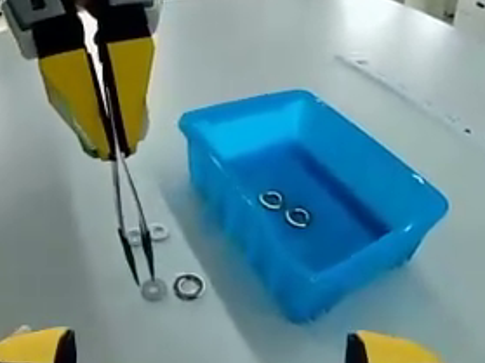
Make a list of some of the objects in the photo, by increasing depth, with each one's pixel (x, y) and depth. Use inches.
- metal ring: [153, 290]; 8.4 in
- metal ring: [190, 285]; 8.5 in
- metal ring: [299, 217]; 10.2 in
- blue plastic bin: [320, 209]; 10.5 in

